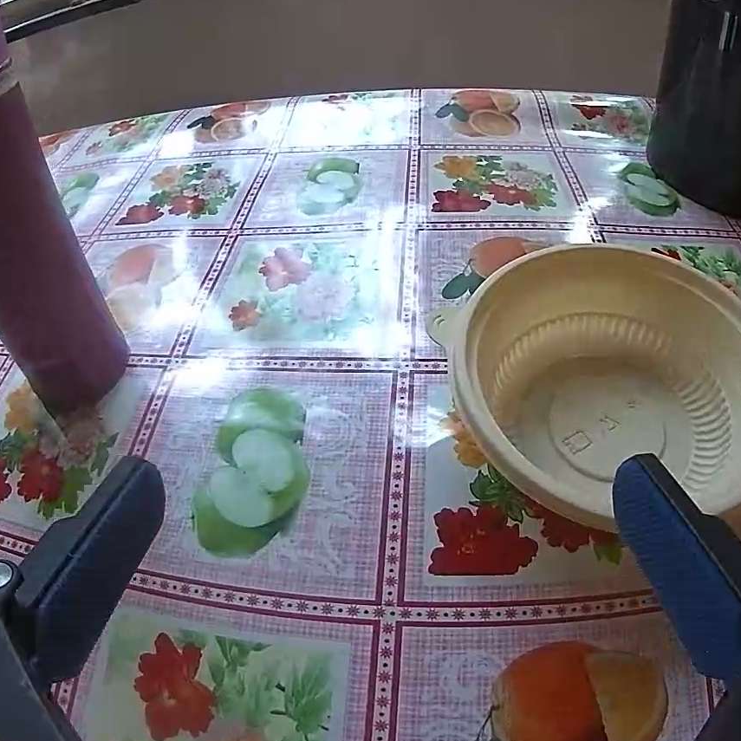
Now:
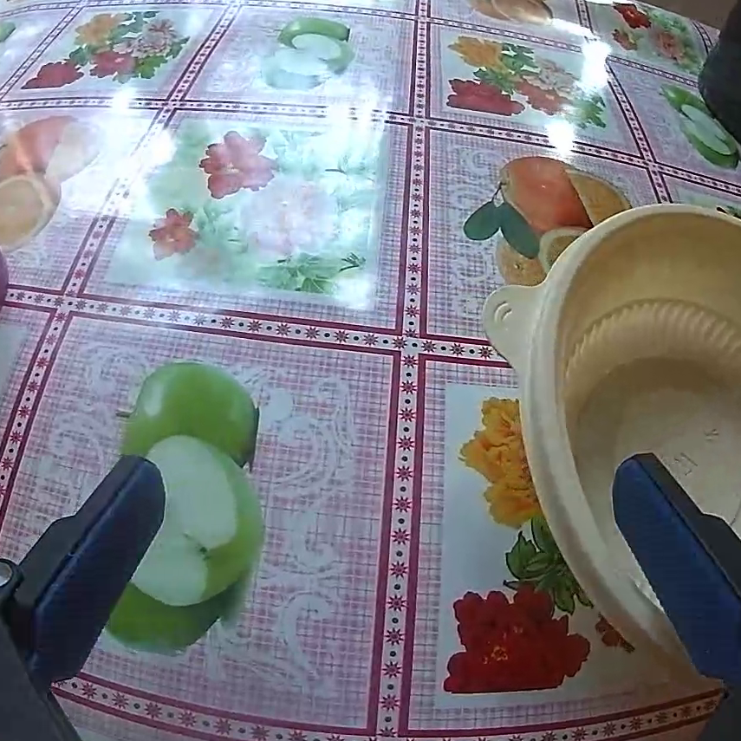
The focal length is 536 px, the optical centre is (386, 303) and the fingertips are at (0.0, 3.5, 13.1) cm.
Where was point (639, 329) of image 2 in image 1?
[564, 337]
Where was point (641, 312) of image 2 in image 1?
[563, 324]
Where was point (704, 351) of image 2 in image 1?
[622, 346]
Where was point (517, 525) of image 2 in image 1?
[477, 466]
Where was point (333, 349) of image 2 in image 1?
[353, 373]
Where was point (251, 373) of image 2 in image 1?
[301, 391]
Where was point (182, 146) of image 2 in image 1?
[245, 260]
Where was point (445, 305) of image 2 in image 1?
[428, 340]
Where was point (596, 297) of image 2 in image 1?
[516, 315]
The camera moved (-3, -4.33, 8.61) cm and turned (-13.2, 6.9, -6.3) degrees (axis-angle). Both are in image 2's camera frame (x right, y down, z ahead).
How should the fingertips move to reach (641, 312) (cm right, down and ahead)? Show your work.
Same point in image 1: (563, 324)
Lens distortion: too large to triangulate
Estimated depth ~ 16.4 cm
Right of the camera ~ 8.5 cm
Down from the camera ~ 0.3 cm
From the fingertips = (right, down, depth) - fingertips = (8.5, 0.3, 16.4) - (0.0, 3.5, 13.1) = (8.5, -3.2, 3.3) cm
Would the fingertips close on that exact spot? no
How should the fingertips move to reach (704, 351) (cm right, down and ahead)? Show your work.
Same point in image 1: (622, 346)
Lens distortion: too large to triangulate
Estimated depth ~ 16.7 cm
Right of the camera ~ 11.4 cm
Down from the camera ~ 1.7 cm
From the fingertips = (right, down, depth) - fingertips = (11.4, 1.7, 16.7) - (0.0, 3.5, 13.1) = (11.4, -1.8, 3.6) cm
Would the fingertips close on that exact spot? no
